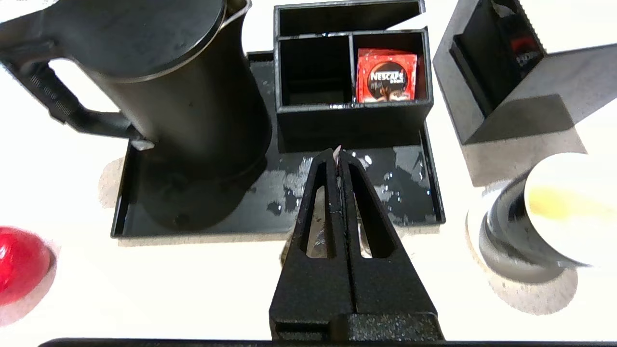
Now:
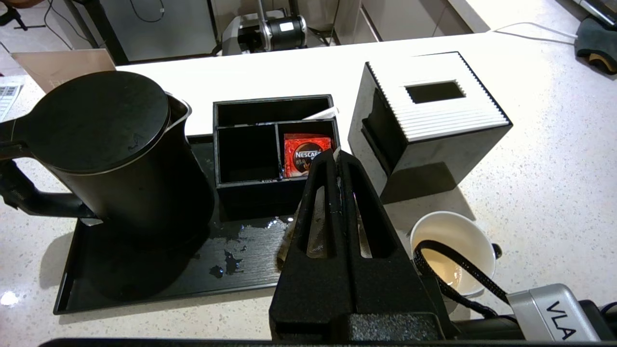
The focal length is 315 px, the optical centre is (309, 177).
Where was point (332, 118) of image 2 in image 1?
[423, 29]
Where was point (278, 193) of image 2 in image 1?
[348, 122]
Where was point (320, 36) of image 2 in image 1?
out of view
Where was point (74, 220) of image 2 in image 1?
[124, 140]
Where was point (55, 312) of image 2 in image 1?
[112, 235]
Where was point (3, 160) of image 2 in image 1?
[37, 63]
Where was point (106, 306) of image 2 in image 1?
[161, 234]
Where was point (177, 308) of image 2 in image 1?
[232, 243]
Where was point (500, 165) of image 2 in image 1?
out of view
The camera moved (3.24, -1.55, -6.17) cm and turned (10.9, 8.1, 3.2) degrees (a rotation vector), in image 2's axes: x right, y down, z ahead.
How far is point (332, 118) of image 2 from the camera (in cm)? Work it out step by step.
Match in image 1: (423, 29)
Lens distortion: small
Without the rotation = (423, 29) rotated by (-10.9, -8.1, -3.2) degrees = (363, 97)
Disparity in x = 363 − 332 = 31 px
Pixels from centre = 363 − 309 = 54 px
Depth = (focal length × move right − pixels from centre × move ahead) / disparity = (315 × 3.24 − 54 × (-6.17)) / 31 = (1020.6 − (-333.18)) / 31 = 1353.78 / 31 = 43.7 cm
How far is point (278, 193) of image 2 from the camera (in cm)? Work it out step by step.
Match in image 1: (348, 122)
Lens distortion: small
Without the rotation = (348, 122) rotated by (-10.9, -8.1, -3.2) degrees = (302, 182)
Disparity in x = 302 − 278 = 24 px
Pixels from centre = 302 − 309 = -7 px
Depth = (focal length × move right − pixels from centre × move ahead) / disparity = (315 × 3.24 − (-7) × (-6.17)) / 24 = (1020.6 − 43.19) / 24 = 977.41 / 24 = 40.7 cm
